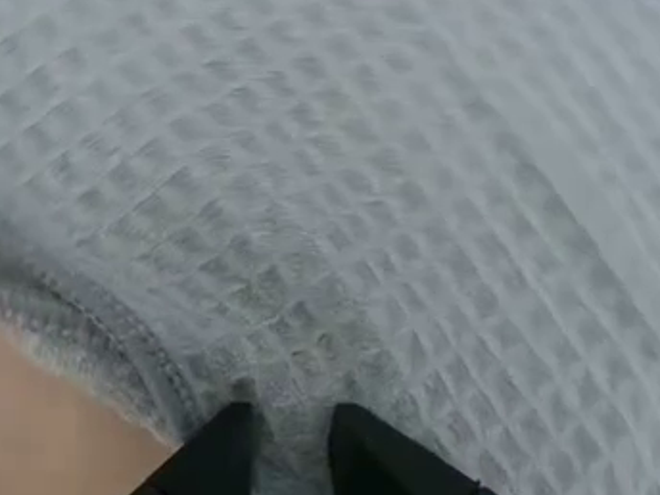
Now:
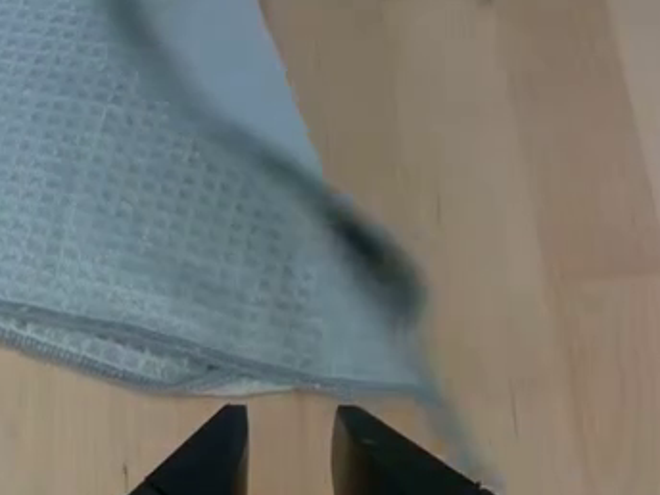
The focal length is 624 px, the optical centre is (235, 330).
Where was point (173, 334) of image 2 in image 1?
[326, 327]
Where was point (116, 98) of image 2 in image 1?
out of view
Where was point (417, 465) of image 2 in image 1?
on the gripper
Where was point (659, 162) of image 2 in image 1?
out of view
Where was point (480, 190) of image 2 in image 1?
out of view
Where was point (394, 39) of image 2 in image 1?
out of view
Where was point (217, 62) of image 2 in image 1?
out of view
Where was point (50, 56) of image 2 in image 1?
out of view
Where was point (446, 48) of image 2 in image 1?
out of view
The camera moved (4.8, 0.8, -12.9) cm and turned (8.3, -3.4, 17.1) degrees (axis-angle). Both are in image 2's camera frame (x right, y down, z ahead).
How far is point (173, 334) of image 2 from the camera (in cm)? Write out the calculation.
Same point in image 1: (326, 327)
Lens distortion: small
Without the rotation = (326, 327) rotated by (-8.3, 3.4, -17.1) degrees = (373, 384)
Disparity in x = 373 - 173 = 200 px
Pixels from centre = 373 - 235 = 138 px
Depth = (focal length * move right - pixels from centre * move ahead) / disparity = (624 * 4.8 - 138 * (-12.9)) / 200 = (2995.2 - (-1780.2)) / 200 = 4775.4 / 200 = 23.9 cm
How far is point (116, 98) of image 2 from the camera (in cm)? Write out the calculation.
Same point in image 1: out of view, so can't triangulate
Estimated depth: about 26.2 cm
